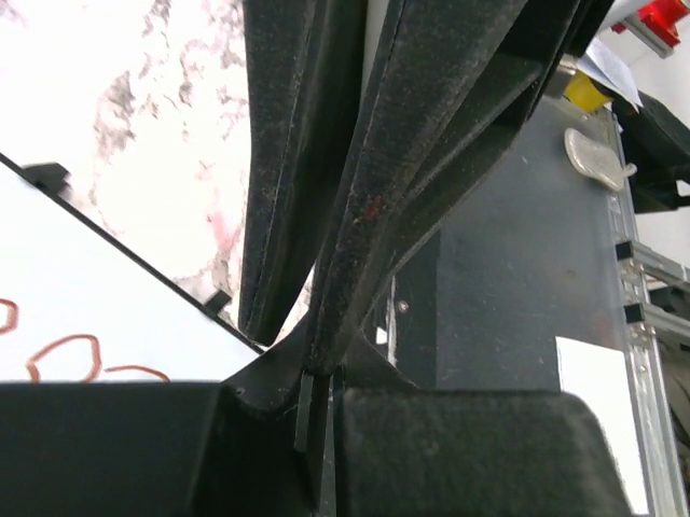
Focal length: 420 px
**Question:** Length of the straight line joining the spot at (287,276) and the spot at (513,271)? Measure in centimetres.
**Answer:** 52.7

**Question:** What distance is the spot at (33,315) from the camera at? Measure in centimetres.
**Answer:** 23.4

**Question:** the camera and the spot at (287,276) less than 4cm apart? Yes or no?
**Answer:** no

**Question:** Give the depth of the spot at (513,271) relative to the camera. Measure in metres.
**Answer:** 0.559

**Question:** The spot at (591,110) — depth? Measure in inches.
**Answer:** 32.1

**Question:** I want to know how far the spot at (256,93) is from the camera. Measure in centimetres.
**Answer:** 6.8

